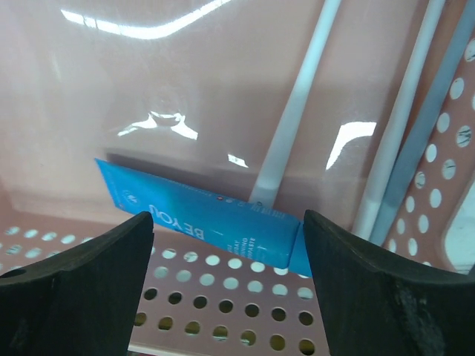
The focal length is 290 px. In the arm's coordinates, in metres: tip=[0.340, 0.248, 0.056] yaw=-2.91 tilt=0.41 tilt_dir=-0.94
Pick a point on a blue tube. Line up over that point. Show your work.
Blue tube: at (257, 233)
Going straight down, the gripper lands at: (232, 206)
Offset right in the image ≈ 0.015 m
Offset up in the image ≈ -0.009 m
Image right, in the arm's axes = (cos(yaw), sin(yaw)) = (cos(-2.91), sin(-2.91)) = (-0.973, -0.230)
Image up, in the arm's axes = (-sin(yaw), cos(yaw)) = (0.230, -0.973)
Move = offset right × image right + offset up × image up = 0.015 × (-0.973, -0.230) + (-0.009) × (0.230, -0.973) = (-0.017, 0.005) m
Target = tip + move = (0.340, 0.248) + (-0.017, 0.005) = (0.323, 0.253) m
Distance to move = √((-0.017)² + 0.005²) = 0.018 m
Already lined up (within 0.02 m)? 0.018 < 0.02, so yes
